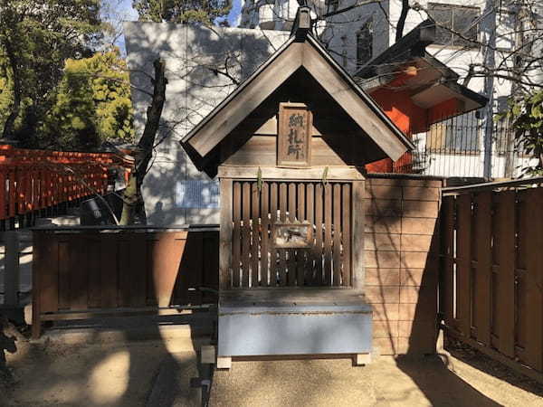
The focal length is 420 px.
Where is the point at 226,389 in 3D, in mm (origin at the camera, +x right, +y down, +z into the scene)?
(-448, 1860, 4191)

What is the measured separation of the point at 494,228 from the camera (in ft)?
15.7

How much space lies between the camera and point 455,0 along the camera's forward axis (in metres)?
17.4

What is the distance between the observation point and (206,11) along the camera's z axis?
43.8 m

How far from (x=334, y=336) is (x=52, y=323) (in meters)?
4.97

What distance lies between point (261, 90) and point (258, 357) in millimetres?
2774

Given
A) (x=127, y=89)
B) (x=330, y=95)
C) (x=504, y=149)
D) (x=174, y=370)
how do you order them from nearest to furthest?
1. (x=330, y=95)
2. (x=174, y=370)
3. (x=504, y=149)
4. (x=127, y=89)

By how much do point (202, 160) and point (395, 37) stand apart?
1356 centimetres

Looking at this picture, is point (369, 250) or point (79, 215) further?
point (79, 215)

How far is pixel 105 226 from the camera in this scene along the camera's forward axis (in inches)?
255

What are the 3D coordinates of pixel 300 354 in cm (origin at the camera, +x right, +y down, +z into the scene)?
(31, 161, 445)

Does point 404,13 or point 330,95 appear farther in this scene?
point 404,13

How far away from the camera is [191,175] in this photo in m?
14.1

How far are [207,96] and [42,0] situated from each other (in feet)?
57.4

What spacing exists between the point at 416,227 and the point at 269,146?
2.84 m

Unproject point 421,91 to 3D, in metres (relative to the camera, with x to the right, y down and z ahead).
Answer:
(3.74, -2.79, 10.48)

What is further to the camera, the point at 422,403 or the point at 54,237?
the point at 54,237

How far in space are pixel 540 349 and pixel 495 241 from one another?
4.10 ft

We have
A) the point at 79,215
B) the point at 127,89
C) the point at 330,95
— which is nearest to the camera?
the point at 330,95

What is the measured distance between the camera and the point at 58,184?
14773mm

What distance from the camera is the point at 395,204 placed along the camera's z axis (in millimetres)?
6113

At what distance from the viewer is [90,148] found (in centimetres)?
2839

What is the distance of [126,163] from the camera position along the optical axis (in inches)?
695
